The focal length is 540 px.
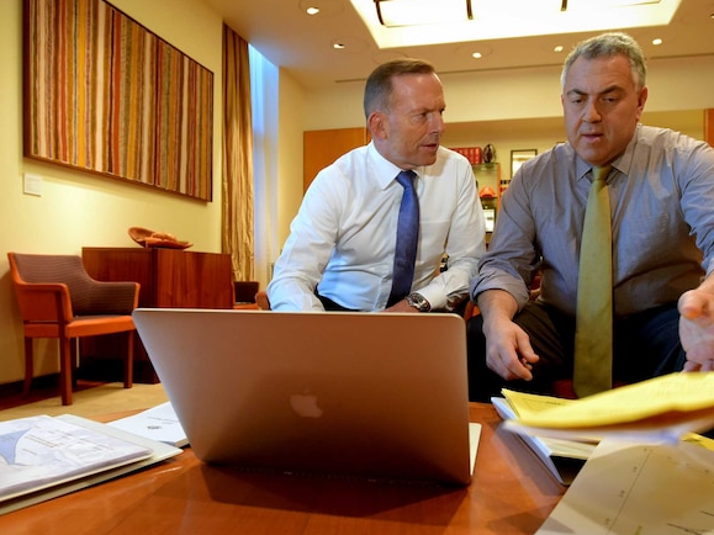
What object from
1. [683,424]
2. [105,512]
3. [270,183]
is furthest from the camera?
[270,183]

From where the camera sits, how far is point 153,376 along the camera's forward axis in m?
3.15

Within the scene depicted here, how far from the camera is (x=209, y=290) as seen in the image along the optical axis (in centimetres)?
346

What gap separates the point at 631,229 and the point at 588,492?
3.36 feet

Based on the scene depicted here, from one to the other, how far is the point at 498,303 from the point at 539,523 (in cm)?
80

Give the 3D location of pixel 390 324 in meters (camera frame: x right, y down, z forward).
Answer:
(0.03, 0.05, 0.42)

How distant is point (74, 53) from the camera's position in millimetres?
3059

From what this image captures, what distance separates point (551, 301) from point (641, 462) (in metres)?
0.95

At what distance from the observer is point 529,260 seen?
146 centimetres

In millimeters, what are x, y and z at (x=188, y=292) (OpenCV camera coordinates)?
(-1013, 159, 3300)

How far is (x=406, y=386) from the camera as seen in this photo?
457mm

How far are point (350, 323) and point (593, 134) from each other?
1.12 metres

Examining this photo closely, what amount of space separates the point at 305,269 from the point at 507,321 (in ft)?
2.49

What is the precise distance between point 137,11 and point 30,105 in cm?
116

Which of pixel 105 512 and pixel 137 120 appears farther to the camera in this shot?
pixel 137 120

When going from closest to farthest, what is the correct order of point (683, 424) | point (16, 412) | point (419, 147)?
1. point (683, 424)
2. point (419, 147)
3. point (16, 412)

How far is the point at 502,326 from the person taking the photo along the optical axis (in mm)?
1060

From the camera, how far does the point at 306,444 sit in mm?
551

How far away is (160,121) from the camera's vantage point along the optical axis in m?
3.75

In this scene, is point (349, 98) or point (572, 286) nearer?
point (572, 286)

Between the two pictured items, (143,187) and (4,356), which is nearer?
(4,356)

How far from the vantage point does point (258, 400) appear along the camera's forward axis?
52 cm

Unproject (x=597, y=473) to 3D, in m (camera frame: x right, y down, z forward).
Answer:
(0.24, 0.21, 0.51)
